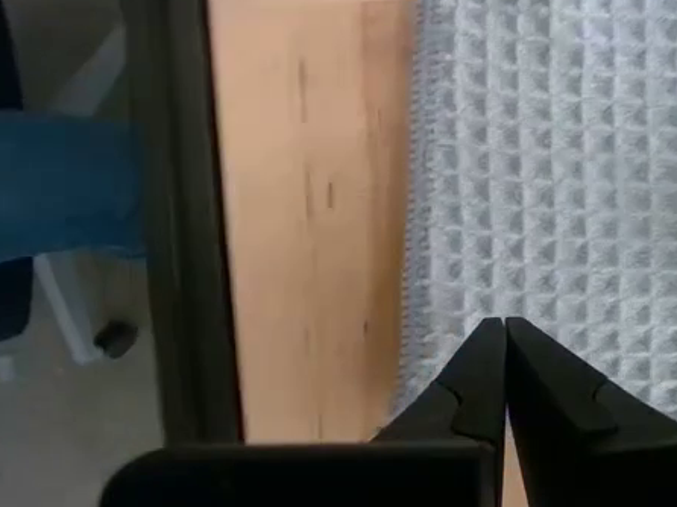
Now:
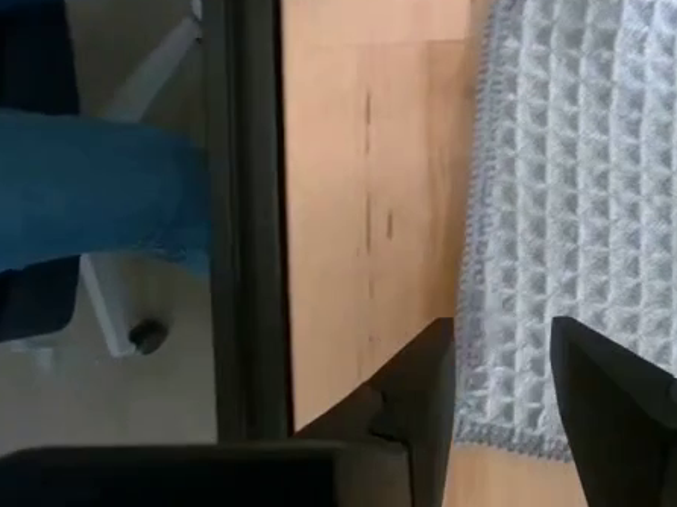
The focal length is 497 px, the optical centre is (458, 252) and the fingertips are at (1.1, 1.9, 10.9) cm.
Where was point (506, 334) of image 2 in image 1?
[454, 301]
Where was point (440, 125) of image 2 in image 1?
[378, 88]
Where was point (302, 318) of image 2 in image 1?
[245, 304]
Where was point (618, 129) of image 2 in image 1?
[558, 87]
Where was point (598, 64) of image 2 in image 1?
[536, 21]
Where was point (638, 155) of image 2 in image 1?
[579, 113]
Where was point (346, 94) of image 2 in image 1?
[279, 60]
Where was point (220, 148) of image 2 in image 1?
[152, 136]
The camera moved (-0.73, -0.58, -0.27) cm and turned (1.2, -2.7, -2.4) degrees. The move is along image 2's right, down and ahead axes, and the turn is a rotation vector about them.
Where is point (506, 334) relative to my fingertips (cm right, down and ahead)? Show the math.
In image 1: (454, 301)
Lens distortion: small
With the camera's turn undone = (454, 301) rotated by (-1.2, 2.7, 2.4) degrees = (475, 312)
Disparity in x = 475 − 506 = -31 px
Pixels from centre = 475 − 458 = 17 px
Depth = (focal length × move right − pixels from centre × move ahead) / disparity = (497 × (-0.73) − 17 × (-0.27)) / (-31) = (-362.81 − (-4.59)) / (-31) = -358.22 / (-31) = 11.6 cm
Right of the camera = (x − centre x) × depth / focal length = (506 − 458) × 11.6 / 497 = 1.1 cm
Down from the camera = (y − centre y) × depth / focal length = (334 − 252) × 11.6 / 497 = 1.9 cm
Offset = (right, down, depth) − fingertips = (1.1, 1.9, 11.6) − (1.1, 1.9, 10.9) = (0.0, 0.0, 0.7) cm
If I closed now, would that point be between the fingertips? maybe
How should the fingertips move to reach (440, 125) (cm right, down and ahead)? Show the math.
In image 1: (378, 88)
Lens distortion: small
With the camera's turn undone = (378, 88) rotated by (-1.2, 2.7, 2.4) degrees = (409, 98)
Disparity in x = 409 − 440 = -31 px
Pixels from centre = 409 − 458 = -49 px
Depth = (focal length × move right − pixels from centre × move ahead) / disparity = (497 × (-0.73) − (-49) × (-0.27)) / (-31) = (-362.81 − 13.23) / (-31) = -376.04 / (-31) = 12.1 cm
Right of the camera = (x − centre x) × depth / focal length = (440 − 458) × 12.1 / 497 = -0.4 cm
Down from the camera = (y − centre y) × depth / focal length = (125 − 252) × 12.1 / 497 = -3.1 cm
Offset = (right, down, depth) − fingertips = (-0.4, -3.1, 12.1) − (1.1, 1.9, 10.9) = (-1.5, -5.0, 1.2) cm
If I closed now, would that point be between the fingertips? no
